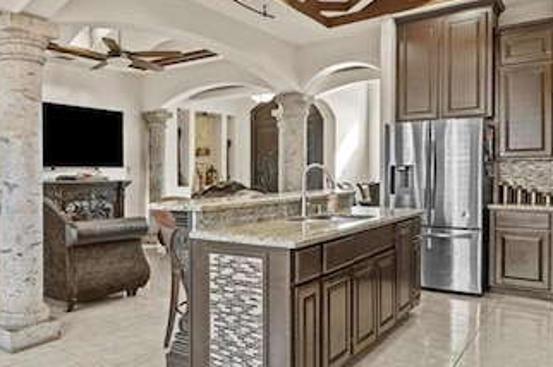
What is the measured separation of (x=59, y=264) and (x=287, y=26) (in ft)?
12.3

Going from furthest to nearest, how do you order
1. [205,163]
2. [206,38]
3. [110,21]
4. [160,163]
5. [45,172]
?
[205,163], [160,163], [45,172], [206,38], [110,21]

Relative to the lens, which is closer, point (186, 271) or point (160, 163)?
point (186, 271)

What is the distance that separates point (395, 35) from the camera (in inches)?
229

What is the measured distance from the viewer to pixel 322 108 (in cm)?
1212

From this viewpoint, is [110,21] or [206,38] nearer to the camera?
[110,21]

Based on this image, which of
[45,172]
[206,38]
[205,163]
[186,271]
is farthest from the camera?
[205,163]

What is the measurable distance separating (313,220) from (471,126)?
2.42 m

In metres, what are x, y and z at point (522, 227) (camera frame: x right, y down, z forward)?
(2.23, 0.39, 5.31)

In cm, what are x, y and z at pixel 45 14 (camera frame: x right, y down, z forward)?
(-166, -122, 332)

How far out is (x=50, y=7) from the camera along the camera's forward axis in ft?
10.8

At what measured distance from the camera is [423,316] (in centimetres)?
460

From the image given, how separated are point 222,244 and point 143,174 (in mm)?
6798

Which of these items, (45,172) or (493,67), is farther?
(45,172)

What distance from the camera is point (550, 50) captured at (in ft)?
17.3

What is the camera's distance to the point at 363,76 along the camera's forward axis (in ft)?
25.6

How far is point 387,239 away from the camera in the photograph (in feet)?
12.2

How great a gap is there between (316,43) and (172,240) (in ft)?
14.8

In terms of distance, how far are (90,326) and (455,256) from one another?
354cm

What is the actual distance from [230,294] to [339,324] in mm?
673

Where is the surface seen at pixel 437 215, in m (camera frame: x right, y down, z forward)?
(1.52, 0.30, 5.44)

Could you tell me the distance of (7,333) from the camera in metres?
3.24

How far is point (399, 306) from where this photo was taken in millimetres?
3991
